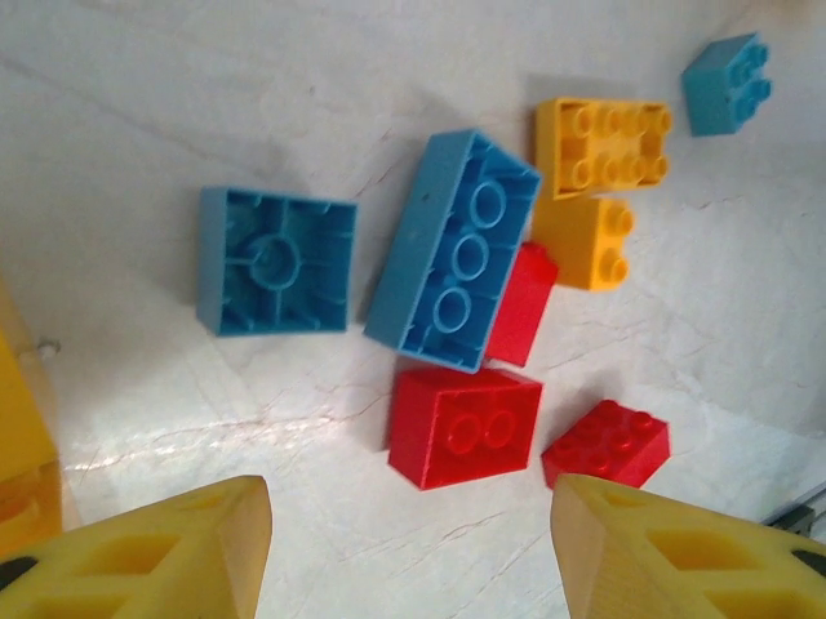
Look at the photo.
Q: Given the location of the blue lego at (434, 308), what camera-frame translation (left/right, up/down, forward/back) would bring the blue brick at (724, 84) to it? I need it in cm.
A: Left: 13.0 centimeters / down: 9.7 centimeters / back: 7.5 centimeters
Q: Taking the blue brick at (724, 84) as the fixed target, in which direction, right or left, must the red lego at (462, 426) travel within the frame?
A: Right
Q: Is the blue brick at (724, 84) broader than 5.5 centimeters?
A: No
